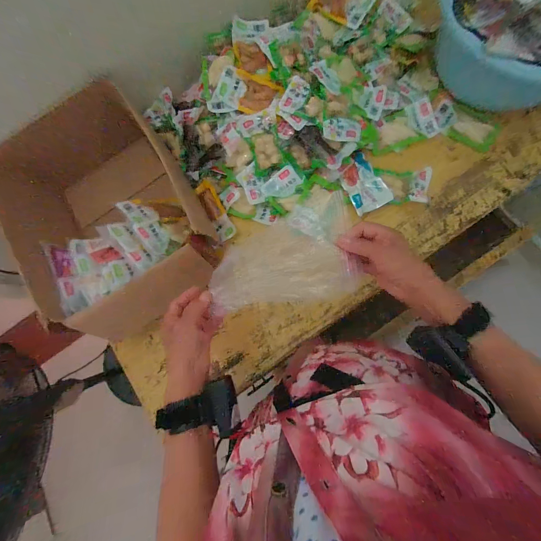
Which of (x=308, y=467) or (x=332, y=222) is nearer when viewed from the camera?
(x=308, y=467)

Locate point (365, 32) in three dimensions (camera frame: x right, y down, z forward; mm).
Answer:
(209, -525, 616)

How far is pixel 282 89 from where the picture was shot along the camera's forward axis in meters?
0.572

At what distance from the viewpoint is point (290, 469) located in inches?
9.88

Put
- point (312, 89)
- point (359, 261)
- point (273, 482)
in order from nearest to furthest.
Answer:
point (273, 482) < point (359, 261) < point (312, 89)

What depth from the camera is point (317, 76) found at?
559 millimetres

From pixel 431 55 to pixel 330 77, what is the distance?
0.244 m

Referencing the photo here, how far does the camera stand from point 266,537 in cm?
20.6

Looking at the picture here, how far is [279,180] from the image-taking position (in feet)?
1.954

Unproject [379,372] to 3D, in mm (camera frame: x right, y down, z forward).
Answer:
(149, 139, 384)

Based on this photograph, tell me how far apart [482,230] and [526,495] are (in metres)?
0.567

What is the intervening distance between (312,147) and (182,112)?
296 millimetres

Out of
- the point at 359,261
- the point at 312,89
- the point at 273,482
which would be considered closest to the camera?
the point at 273,482

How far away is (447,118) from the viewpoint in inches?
24.58

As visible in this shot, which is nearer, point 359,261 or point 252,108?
point 359,261

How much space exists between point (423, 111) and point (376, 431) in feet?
2.091

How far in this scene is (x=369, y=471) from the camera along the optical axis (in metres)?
0.217

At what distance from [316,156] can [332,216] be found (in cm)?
13.0

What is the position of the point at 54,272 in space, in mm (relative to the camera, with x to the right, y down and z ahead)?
(-398, 3, 515)

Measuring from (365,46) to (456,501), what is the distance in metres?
0.778

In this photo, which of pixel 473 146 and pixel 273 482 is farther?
pixel 473 146

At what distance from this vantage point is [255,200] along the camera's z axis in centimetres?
61.0

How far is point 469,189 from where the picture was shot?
23.08 inches
